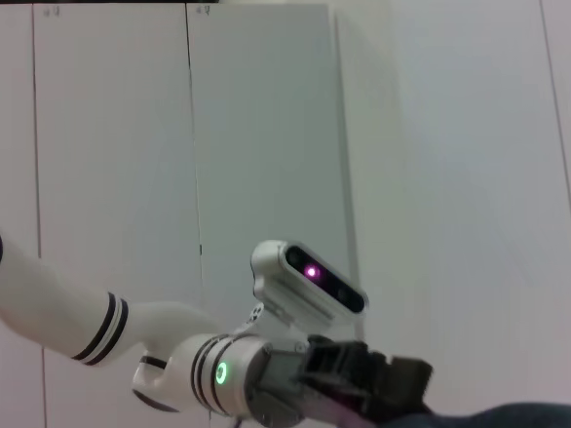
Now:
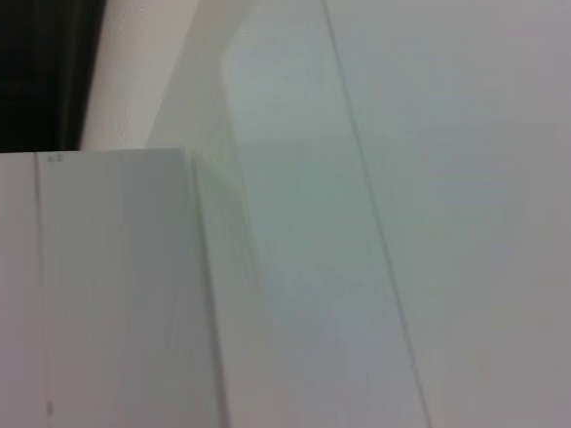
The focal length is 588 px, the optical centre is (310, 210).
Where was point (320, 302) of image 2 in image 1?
[470, 161]
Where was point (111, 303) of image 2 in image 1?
[252, 155]
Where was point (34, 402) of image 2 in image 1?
[184, 236]
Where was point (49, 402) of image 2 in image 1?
[197, 237]
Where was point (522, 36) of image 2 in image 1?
out of view
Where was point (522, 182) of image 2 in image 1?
out of view
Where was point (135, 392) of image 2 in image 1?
[272, 237]
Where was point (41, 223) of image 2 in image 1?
[191, 73]
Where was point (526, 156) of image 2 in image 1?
out of view
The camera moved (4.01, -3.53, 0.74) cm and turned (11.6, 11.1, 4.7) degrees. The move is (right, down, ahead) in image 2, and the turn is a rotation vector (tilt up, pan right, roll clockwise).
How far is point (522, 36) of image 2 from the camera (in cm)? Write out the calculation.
In image 1: out of view, so can't triangulate
Depth ≈ 45.6 cm
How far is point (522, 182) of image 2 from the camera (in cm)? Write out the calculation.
In image 1: out of view, so can't triangulate
Depth ≈ 46.3 cm
